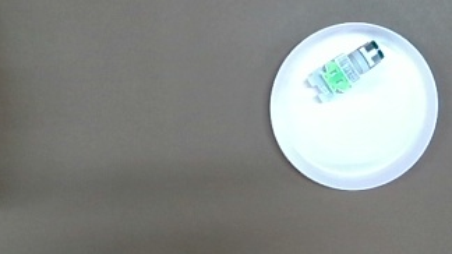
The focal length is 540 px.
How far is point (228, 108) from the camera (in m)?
0.613
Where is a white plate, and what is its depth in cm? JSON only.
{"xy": [359, 141], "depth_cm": 61.1}
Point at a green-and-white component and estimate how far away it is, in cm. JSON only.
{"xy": [338, 76], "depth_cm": 57.8}
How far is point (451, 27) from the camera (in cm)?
59.7
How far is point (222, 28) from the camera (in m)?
0.603
